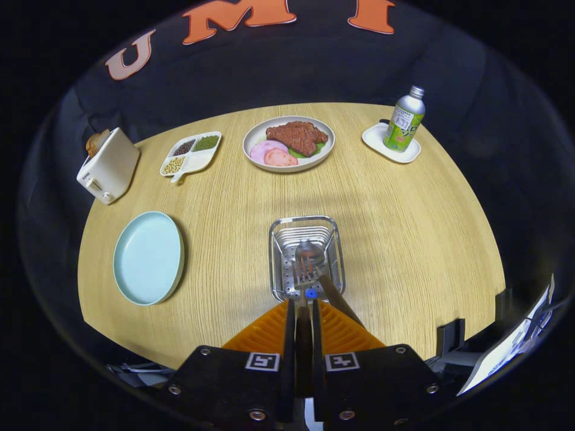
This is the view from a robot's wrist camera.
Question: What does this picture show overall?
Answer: A gripper reaches over a light wooden table set with food, dishes, a bottle and a metal basket, with a dark backdrop behind.

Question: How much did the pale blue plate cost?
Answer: The photo doesn't show what the plate cost, so I can't tell.

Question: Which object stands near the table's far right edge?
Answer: It is a silver-capped bottle with a green label, standing on a small white dish.

Question: What's the distance to the white divided dish located at (190, 154) from the camera position? Measure in cm.
Answer: About 46.0 cm.

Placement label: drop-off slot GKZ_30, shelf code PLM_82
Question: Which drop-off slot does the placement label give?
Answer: GKZ_30

